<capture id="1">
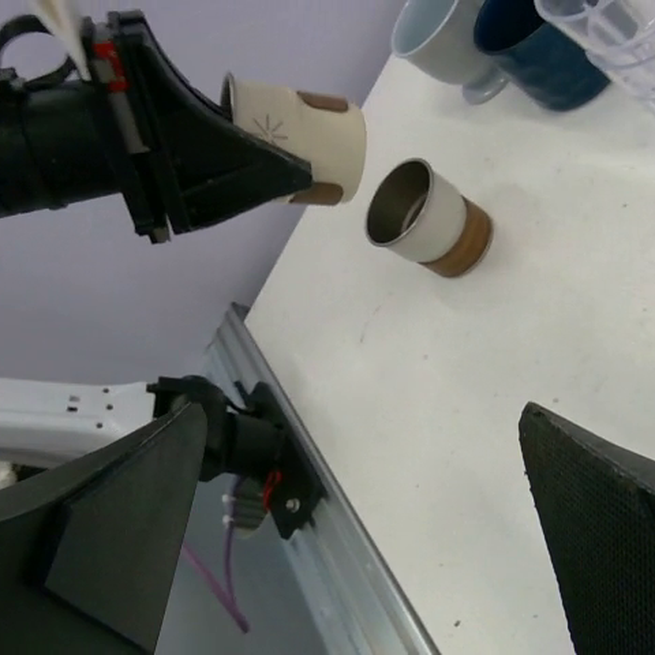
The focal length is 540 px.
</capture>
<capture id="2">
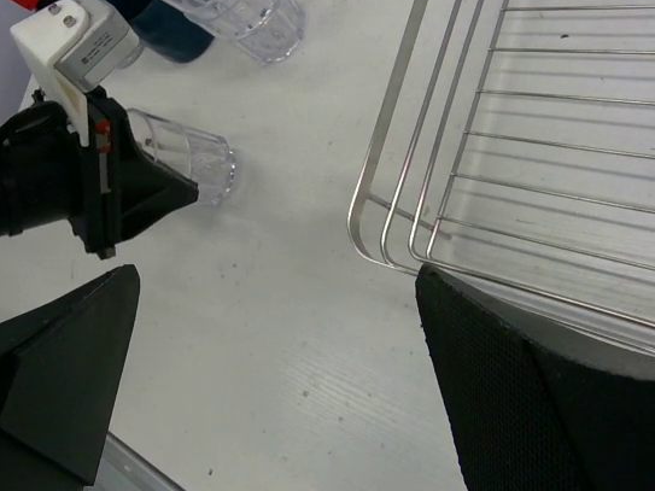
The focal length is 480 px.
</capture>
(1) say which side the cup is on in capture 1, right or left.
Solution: Right
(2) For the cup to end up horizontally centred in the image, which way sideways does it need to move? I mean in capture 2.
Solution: Right
